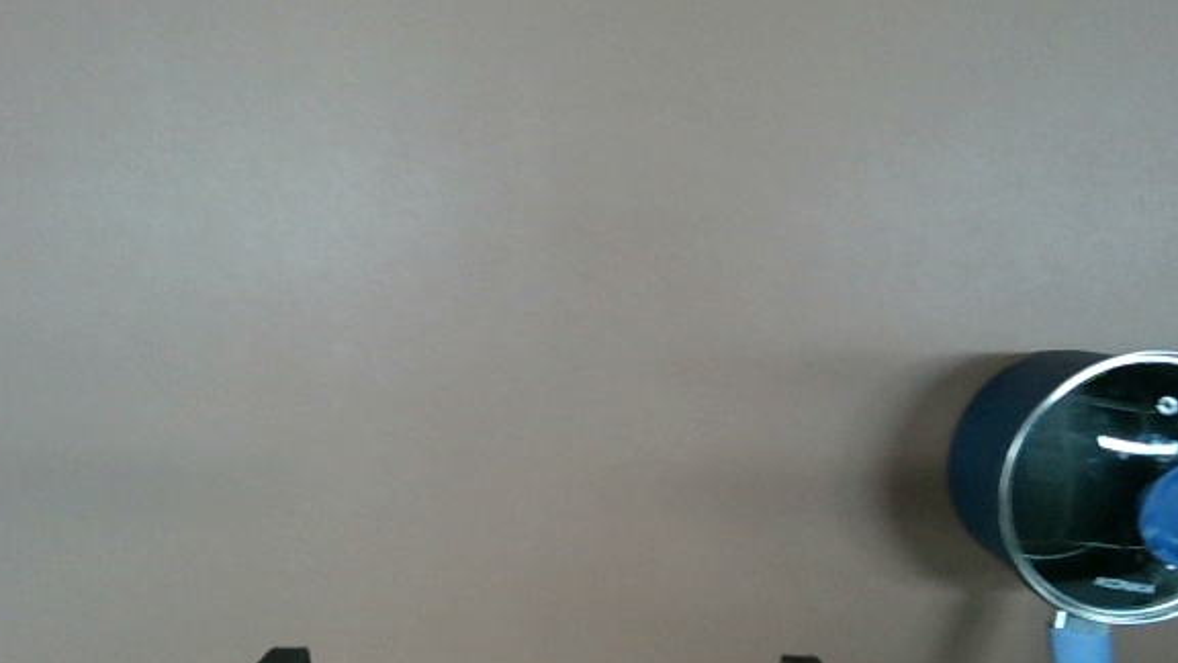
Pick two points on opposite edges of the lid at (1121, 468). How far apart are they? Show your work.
Actual size ≈ 16.5 cm
Edge pixels: (1121, 357), (1121, 621)
Size in the image = 621 - 357 = 264 px
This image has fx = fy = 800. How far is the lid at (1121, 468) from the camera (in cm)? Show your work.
Distance from the camera = focal length · actual size / size in the image = 800 · 16.5 / 264 = 50.0 cm
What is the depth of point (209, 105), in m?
0.52
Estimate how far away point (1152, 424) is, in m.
0.51
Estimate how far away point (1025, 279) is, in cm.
54.5
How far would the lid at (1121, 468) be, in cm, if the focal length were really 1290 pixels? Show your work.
Distance from the camera = focal length · actual size / size in the image = 1290 · 16.5 / 264 = 80.6 cm
